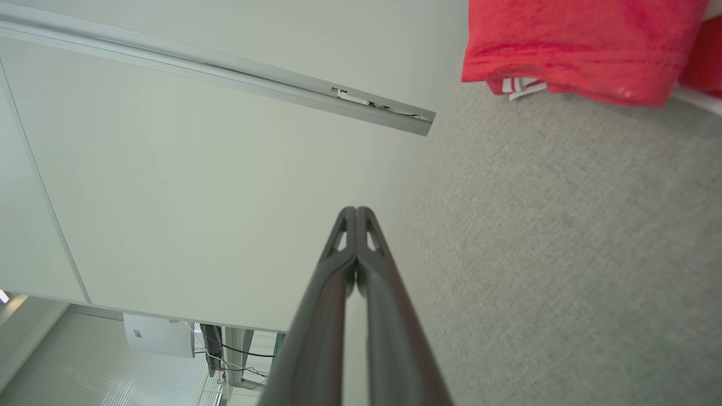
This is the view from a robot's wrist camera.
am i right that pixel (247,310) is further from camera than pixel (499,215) Yes
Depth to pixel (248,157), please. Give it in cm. About 72.4 cm
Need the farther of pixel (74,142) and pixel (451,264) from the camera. Pixel (74,142)
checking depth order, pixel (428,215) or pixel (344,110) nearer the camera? Pixel (428,215)
